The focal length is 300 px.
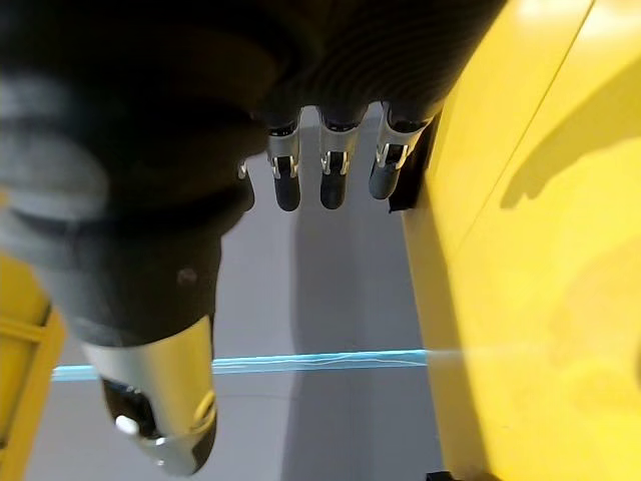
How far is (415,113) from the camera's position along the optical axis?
0.101 metres

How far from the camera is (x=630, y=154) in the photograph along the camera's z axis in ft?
0.420

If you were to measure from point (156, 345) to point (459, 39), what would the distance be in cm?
10.2

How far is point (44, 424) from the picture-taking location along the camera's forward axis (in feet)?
2.513

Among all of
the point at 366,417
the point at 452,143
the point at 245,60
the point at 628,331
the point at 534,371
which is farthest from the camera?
the point at 366,417

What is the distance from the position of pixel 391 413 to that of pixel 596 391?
563 mm

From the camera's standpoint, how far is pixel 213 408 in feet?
0.330

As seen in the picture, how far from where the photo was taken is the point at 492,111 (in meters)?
0.257

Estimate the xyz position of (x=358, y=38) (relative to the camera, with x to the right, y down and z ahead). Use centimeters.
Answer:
(1.1, -4.8, 6.8)

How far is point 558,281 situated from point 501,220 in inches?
3.05

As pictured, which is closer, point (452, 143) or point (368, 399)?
point (452, 143)

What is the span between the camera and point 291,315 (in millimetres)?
777

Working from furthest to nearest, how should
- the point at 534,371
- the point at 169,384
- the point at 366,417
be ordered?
the point at 366,417
the point at 534,371
the point at 169,384

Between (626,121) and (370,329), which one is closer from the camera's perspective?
(626,121)

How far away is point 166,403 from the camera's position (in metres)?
0.084

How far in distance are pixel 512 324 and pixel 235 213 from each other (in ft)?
0.762

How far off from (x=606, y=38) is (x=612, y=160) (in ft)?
0.194

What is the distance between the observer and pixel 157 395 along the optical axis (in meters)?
0.081

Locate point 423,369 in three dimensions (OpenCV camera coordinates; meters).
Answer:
(0.247, 0.259, 0.663)

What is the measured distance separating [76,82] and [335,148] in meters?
0.128

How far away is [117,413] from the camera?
0.274ft

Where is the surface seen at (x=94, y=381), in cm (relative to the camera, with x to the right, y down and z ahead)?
(-57.1, 34.4, 80.1)

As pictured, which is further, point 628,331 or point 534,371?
point 534,371
